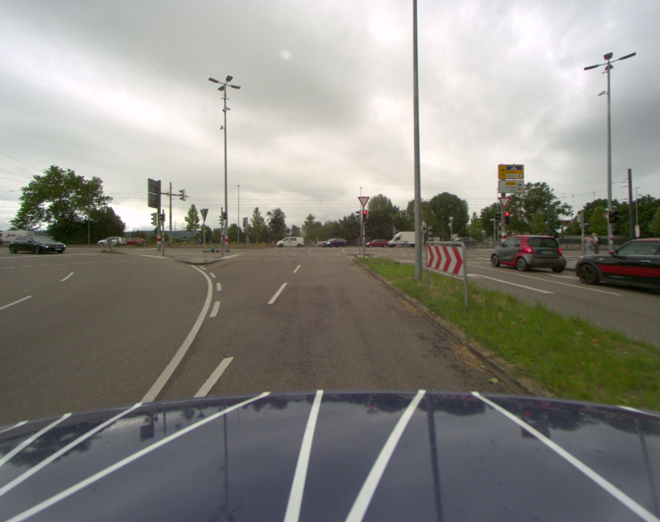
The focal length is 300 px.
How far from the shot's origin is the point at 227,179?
2436cm

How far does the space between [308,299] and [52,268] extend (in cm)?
1589

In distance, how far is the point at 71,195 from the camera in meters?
53.8

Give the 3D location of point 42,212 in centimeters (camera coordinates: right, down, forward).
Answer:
(-5196, -868, 5220)

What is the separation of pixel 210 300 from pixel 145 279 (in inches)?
222

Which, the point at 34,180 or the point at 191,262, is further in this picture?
the point at 34,180

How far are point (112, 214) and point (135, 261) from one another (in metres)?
45.9

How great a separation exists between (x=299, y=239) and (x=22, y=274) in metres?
42.4

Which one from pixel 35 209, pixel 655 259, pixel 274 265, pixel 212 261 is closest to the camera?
pixel 655 259

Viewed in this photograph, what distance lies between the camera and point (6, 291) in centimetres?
963

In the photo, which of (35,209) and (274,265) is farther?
(35,209)

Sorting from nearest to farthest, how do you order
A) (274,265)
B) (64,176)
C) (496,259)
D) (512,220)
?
(496,259) < (274,265) < (64,176) < (512,220)

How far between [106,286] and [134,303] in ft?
11.9

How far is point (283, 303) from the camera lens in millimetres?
7544

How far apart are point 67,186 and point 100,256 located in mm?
48556

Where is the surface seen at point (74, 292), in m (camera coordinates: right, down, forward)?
(-8.08, 0.97, 9.34)

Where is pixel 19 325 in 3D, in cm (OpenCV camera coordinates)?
(-637, 130, 607)

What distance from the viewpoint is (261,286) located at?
33.1ft

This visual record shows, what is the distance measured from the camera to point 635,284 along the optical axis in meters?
8.13

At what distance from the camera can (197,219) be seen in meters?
58.2

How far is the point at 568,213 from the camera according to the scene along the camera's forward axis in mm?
74709

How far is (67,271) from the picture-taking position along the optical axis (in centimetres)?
1430
